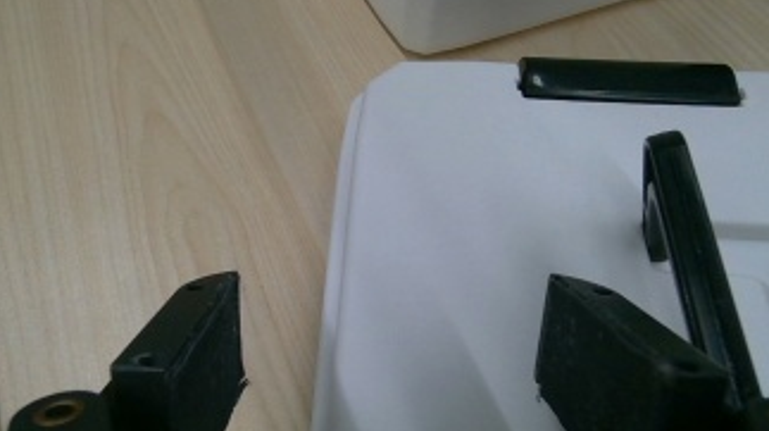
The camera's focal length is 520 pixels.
The maximum extent of the black latch is roughly 6.8 centimetres.
The black handle is at a depth of 10.2 centimetres.
A string stretched from the black latch at pixel (624, 82) to the black handle at pixel (694, 258) would measure 8.7 centimetres.
The z-distance from the camera to the black latch is 16.4 centimetres.
